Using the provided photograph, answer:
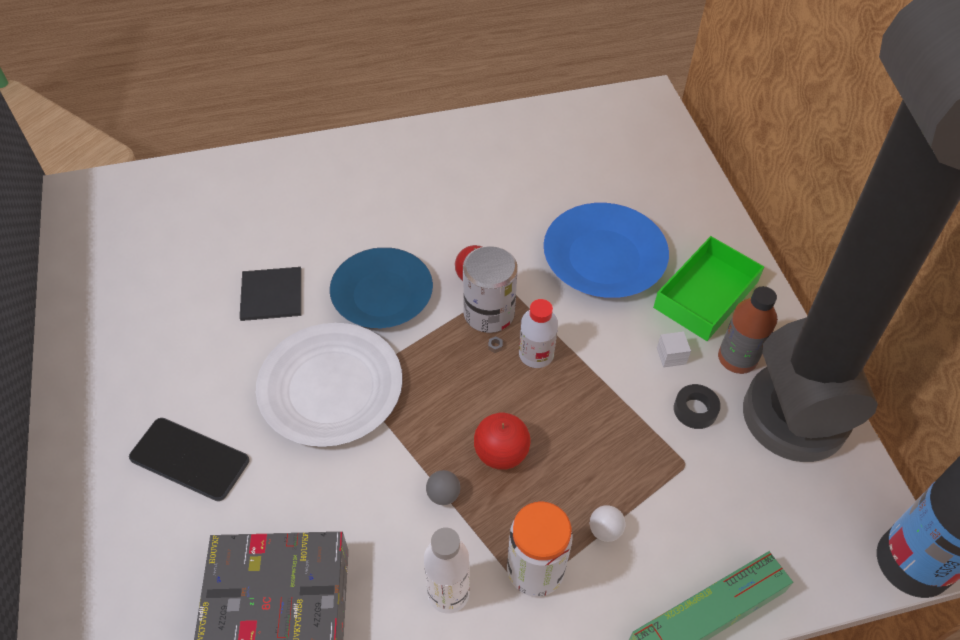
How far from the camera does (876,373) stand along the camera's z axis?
1.226 metres

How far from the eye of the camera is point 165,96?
99.97 inches

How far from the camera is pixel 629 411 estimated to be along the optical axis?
118.1 cm

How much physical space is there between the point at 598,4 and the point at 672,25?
9.77 inches

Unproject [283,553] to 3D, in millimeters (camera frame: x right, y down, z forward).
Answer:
(-223, 266, 1001)

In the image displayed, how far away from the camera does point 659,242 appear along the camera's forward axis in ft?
4.382

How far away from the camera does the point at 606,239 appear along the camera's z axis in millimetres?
1359

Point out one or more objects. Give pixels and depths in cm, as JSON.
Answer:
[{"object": "ball", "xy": [443, 487], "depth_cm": 106.9}, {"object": "plate", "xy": [328, 384], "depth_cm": 119.8}]

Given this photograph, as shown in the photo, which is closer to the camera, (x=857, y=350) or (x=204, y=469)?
(x=857, y=350)

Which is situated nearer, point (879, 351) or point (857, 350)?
point (857, 350)

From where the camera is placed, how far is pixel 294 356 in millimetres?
1217

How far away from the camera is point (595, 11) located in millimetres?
2796

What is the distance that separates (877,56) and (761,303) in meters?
0.336

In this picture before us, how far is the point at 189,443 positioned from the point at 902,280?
0.864 meters

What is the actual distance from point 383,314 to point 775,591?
2.073 ft

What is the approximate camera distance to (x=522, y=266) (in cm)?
133.1

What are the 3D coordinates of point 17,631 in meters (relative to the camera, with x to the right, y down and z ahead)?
(-0.529, 0.356, 1.006)

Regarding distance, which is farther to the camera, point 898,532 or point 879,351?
point 879,351
